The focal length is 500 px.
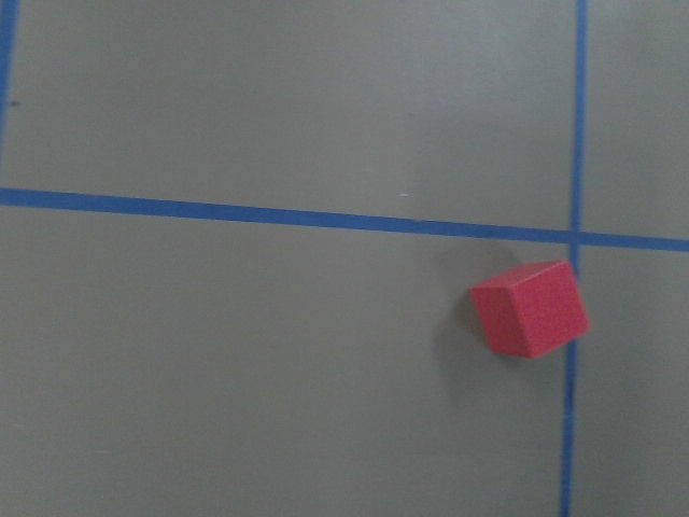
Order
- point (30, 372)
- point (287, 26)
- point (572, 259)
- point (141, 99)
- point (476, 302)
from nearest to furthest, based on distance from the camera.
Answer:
point (30, 372), point (141, 99), point (287, 26), point (476, 302), point (572, 259)

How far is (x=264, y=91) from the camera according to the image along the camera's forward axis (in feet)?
1.072

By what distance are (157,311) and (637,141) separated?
0.385 metres

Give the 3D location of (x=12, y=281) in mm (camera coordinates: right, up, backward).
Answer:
(-191, -12, -286)

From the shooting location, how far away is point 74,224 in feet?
0.970

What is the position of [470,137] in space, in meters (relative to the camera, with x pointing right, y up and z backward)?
(0.092, 0.090, -0.363)

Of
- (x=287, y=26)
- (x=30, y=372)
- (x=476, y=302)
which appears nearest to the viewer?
(x=30, y=372)

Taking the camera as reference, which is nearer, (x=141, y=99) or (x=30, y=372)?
(x=30, y=372)

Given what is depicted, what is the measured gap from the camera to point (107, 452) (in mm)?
295

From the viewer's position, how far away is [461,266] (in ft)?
1.173

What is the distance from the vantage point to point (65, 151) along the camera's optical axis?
11.64 inches

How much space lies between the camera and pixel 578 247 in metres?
0.383

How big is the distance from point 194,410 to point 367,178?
18.7 centimetres

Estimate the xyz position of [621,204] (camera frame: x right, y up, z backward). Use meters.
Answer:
(0.219, 0.045, -0.395)

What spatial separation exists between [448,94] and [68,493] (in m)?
0.354

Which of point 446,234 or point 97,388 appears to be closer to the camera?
point 97,388

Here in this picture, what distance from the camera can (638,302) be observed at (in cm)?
39.6

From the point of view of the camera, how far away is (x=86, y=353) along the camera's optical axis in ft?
0.965

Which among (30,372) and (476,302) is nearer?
(30,372)

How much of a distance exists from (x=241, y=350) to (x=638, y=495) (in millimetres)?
330

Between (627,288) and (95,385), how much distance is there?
0.386 meters

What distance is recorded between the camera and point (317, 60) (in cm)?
33.6

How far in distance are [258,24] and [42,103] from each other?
14.1 centimetres
